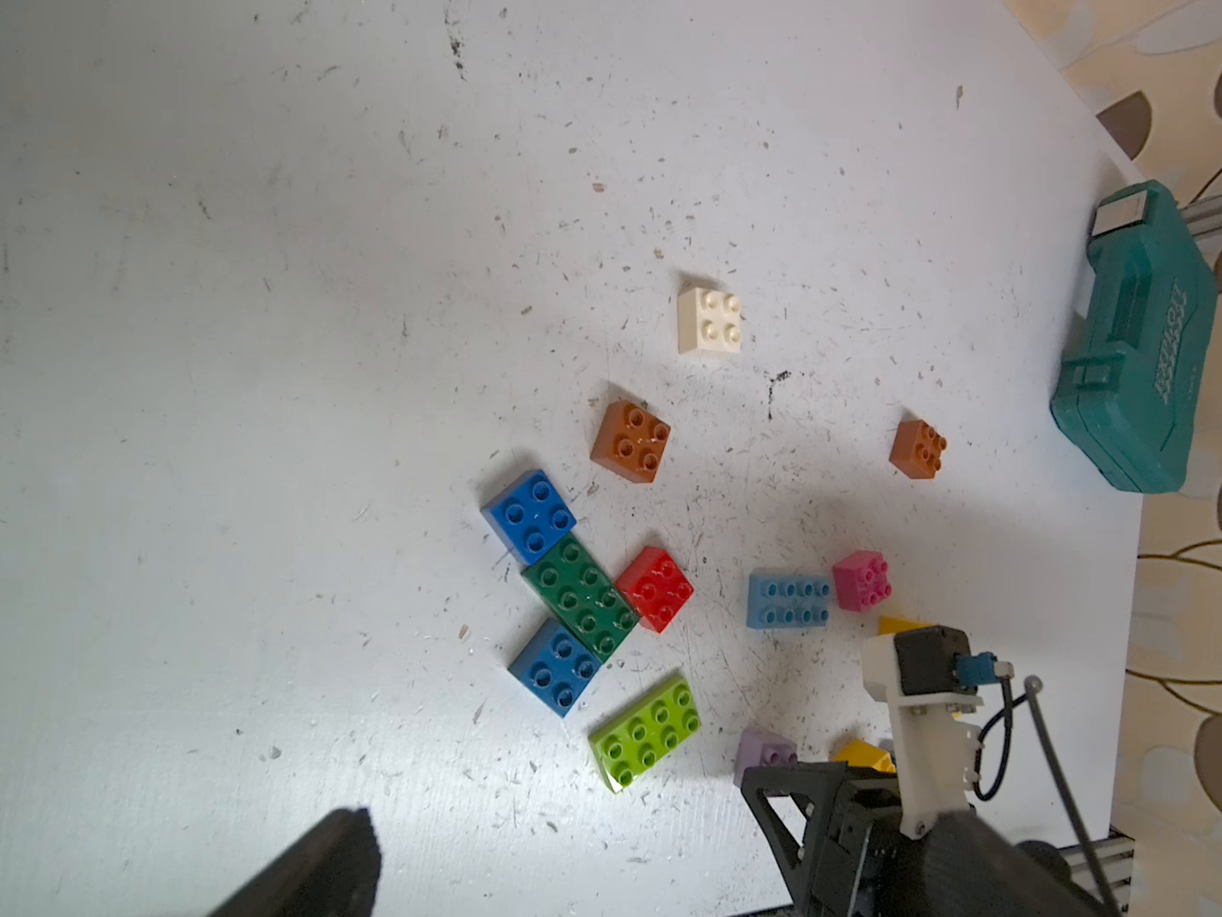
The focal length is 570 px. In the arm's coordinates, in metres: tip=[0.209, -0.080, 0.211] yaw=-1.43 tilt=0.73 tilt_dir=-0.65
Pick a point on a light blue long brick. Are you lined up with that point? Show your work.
Light blue long brick: at (788, 598)
Going straight down, the gripper lands at: (419, 639)
Error right in the image ~ 0.226 m
Error up in the image ~ 0.004 m
Image right, in the arm's axes = (cos(yaw), sin(yaw)) = (cos(-1.43), sin(-1.43)) = (0.140, -0.990)
Image up, in the arm's axes = (-sin(yaw), cos(yaw)) = (0.990, 0.140)
Move = error right * image right + error up * image up = 0.226 * (0.140, -0.990) + 0.004 * (0.990, 0.140) = (0.036, -0.223) m
Goal = tip + move = (0.209, -0.080) + (0.036, -0.223) = (0.245, -0.303) m
Distance to move = sqrt(0.036**2 + (-0.223)**2) = 0.226 m
Lined up (within 0.02 m)? 0.226 >= 0.02, so no
